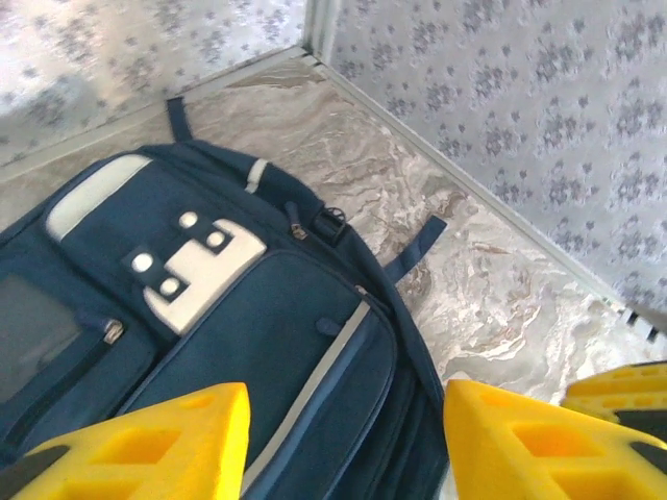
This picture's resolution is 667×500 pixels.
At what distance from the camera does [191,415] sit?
73 millimetres

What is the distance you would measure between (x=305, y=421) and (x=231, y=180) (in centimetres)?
26.1

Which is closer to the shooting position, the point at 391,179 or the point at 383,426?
the point at 383,426

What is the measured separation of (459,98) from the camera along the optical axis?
591 millimetres

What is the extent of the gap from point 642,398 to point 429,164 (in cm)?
46.6

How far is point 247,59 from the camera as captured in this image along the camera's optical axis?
25.47 inches

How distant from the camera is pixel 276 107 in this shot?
0.60 metres

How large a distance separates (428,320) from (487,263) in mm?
119

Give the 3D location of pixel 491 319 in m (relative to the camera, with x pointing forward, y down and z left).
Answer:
(0.481, 0.082, -0.190)

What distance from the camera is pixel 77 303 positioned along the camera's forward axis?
34.3 cm

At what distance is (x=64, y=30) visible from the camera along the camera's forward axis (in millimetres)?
437

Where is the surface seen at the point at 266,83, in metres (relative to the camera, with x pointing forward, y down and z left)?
(0.626, -0.256, 0.100)

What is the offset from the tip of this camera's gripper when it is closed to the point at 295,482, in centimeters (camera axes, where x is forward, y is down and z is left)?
(20.1, 13.4, 2.8)

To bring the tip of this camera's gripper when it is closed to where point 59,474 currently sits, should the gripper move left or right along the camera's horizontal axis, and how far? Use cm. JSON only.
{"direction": "left", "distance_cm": 4.0}

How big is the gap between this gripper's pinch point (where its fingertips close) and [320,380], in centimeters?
24.2

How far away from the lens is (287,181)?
1.432 feet

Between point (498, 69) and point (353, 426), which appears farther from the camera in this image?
point (498, 69)

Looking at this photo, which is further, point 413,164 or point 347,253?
point 413,164

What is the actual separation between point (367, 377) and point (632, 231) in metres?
0.41

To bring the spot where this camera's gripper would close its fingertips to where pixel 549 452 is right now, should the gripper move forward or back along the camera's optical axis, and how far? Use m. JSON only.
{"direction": "back", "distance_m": 0.022}

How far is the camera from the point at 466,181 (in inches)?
24.55

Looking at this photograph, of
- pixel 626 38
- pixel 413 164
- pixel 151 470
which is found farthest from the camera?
pixel 413 164

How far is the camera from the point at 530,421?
0.228 feet

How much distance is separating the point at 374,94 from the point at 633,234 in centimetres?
43.4

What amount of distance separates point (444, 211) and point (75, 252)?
0.43m

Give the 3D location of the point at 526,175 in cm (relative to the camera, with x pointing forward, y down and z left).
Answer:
(57.0, -10.5, -27.5)

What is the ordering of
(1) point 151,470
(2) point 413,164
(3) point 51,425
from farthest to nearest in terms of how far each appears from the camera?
1. (2) point 413,164
2. (3) point 51,425
3. (1) point 151,470
